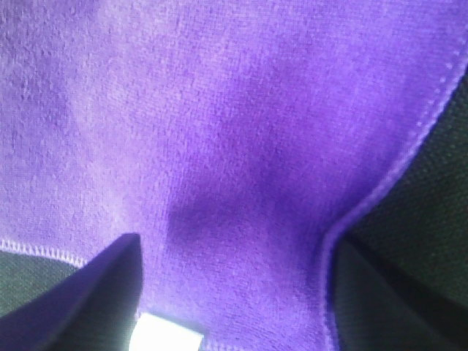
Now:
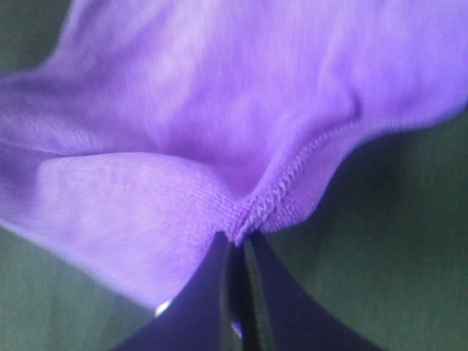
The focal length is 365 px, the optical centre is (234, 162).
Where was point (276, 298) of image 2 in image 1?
on the gripper
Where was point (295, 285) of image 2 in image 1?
on the gripper
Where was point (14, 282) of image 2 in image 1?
out of view
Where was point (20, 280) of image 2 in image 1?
out of view
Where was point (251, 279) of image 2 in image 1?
on the gripper
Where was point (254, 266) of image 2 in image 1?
on the gripper
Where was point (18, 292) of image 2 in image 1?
out of view
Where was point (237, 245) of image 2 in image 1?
on the gripper
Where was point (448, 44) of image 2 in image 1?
out of view
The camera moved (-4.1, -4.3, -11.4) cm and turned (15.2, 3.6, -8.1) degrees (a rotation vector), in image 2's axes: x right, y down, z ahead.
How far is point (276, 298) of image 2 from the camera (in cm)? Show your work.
Match in image 1: it moves with the camera, so can't triangulate
Estimated depth ~ 7.8 cm
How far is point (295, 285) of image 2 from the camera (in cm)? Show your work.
Match in image 1: it moves with the camera, so can't triangulate
Estimated depth ~ 8.4 cm
